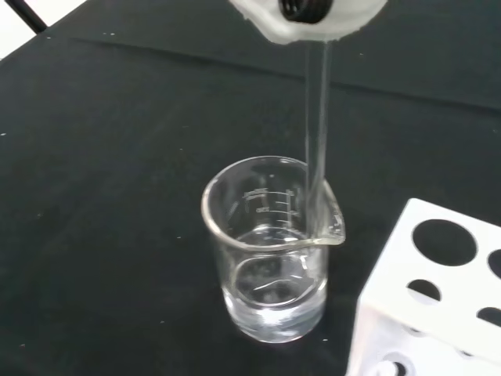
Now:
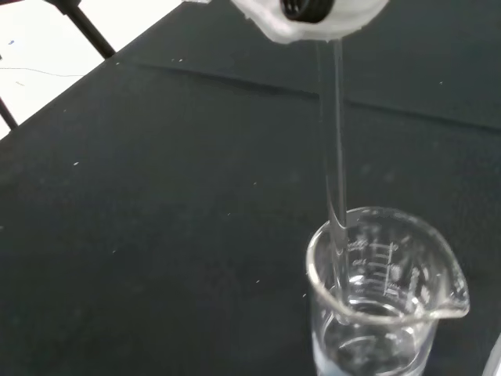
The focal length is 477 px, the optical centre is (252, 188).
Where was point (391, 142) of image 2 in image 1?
[312, 109]
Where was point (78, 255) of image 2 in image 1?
[3, 222]
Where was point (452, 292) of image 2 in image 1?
[331, 227]
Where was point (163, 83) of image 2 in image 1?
[95, 56]
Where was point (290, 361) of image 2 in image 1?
[205, 307]
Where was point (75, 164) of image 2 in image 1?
[3, 134]
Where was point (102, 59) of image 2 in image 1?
[34, 34]
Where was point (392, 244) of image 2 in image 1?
[288, 190]
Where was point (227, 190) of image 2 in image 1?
[154, 157]
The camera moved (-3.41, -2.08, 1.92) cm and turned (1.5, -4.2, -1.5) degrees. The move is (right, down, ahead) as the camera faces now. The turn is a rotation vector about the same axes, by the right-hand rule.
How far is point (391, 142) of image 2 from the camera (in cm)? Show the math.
Match in image 1: (312, 109)
Lens distortion: small
With the camera's turn undone = (312, 109) rotated by (-1.5, 4.2, 1.5) degrees = (350, 123)
Shift in x = 350 - 391 = -41 px
Pixels from centre = 350 - 252 = 98 px
Depth = (focal length * move right - pixels from centre * move ahead) / shift = (477 * (-3.41) - 98 * 1.92) / (-41) = (-1626.57 - 188.16) / (-41) = -1814.73 / (-41) = 44.3 cm
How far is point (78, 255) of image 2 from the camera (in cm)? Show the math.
Match in image 1: (3, 222)
Lens distortion: small
With the camera's turn undone = (3, 222) rotated by (-1.5, 4.2, 1.5) degrees = (45, 227)
Shift in x = 45 - 78 = -33 px
Pixels from centre = 45 - 252 = -207 px
Depth = (focal length * move right - pixels from centre * move ahead) / shift = (477 * (-3.41) - (-207) * 1.92) / (-33) = (-1626.57 - (-397.44)) / (-33) = -1229.13 / (-33) = 37.2 cm
